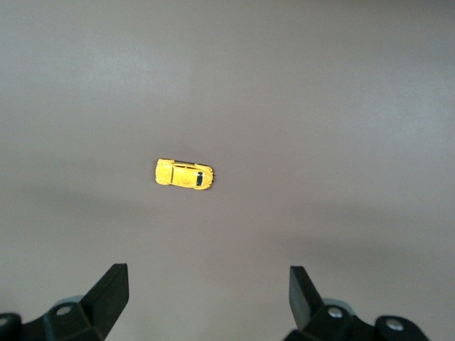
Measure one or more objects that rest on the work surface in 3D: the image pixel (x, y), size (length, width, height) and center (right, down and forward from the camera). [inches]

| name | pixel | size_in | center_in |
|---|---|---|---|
| yellow toy car | [195, 176] | [4.0, 1.8, 1.5] | [-3.0, 0.2, 19.9] |

